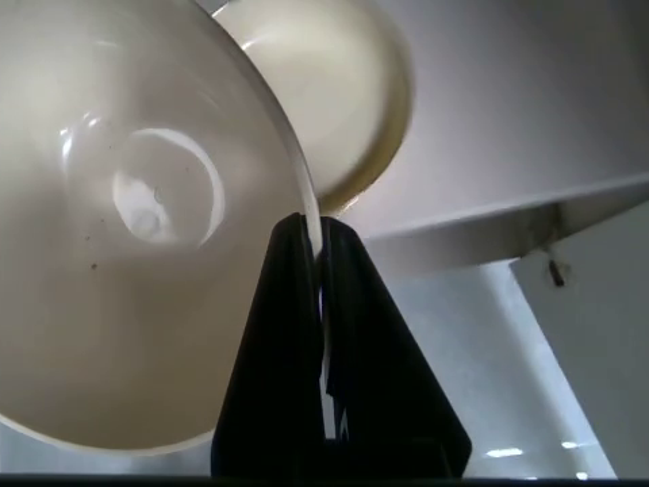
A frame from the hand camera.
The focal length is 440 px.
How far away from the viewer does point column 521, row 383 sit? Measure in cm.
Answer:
Approximately 60.6 centimeters.
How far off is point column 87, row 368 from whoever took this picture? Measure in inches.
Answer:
Approximately 6.5 inches.
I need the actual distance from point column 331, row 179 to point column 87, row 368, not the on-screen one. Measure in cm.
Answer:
Approximately 15.2 centimeters.
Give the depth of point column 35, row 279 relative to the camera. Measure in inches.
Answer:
Approximately 6.6 inches.
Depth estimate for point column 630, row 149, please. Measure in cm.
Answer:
Approximately 24.0 centimeters.
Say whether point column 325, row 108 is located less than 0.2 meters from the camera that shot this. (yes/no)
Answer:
No.
